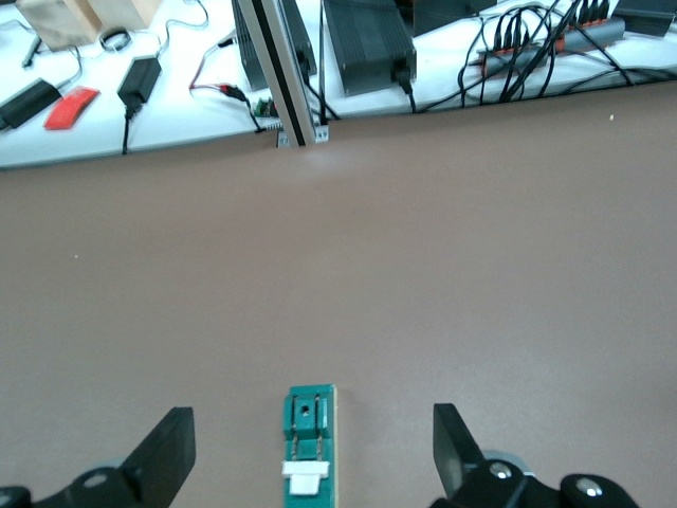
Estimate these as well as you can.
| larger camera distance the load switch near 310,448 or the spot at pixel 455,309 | spot at pixel 455,309 |
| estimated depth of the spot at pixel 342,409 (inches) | 16.1 |
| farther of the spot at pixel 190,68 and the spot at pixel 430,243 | spot at pixel 190,68 |
